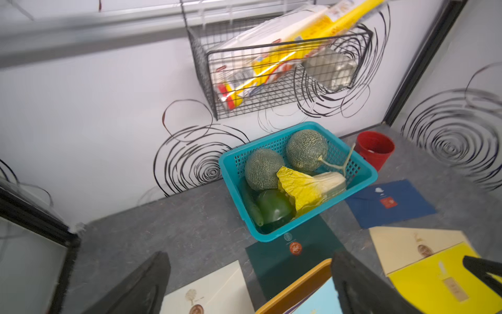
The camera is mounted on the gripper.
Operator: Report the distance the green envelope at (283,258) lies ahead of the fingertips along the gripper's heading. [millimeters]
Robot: 208 mm ahead.
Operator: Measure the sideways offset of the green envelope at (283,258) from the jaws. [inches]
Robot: Probably 3.2 in right.
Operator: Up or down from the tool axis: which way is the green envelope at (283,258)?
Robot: Shift down.
